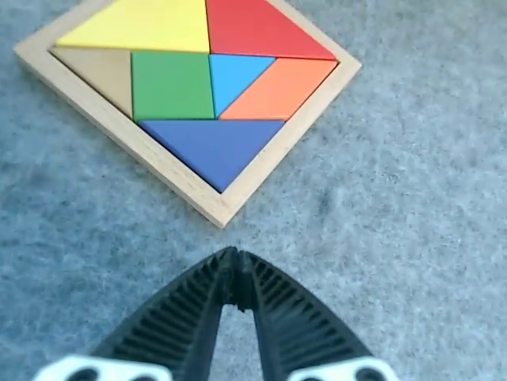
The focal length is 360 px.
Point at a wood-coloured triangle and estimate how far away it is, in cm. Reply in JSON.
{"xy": [99, 71], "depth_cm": 16.0}
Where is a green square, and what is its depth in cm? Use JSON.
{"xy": [170, 83], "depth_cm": 16.5}
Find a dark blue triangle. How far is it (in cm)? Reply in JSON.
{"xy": [215, 146], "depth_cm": 16.1}
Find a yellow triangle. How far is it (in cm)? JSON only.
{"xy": [143, 27], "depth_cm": 17.2}
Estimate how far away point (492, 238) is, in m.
0.191
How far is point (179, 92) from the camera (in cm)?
16.5
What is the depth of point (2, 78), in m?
0.159
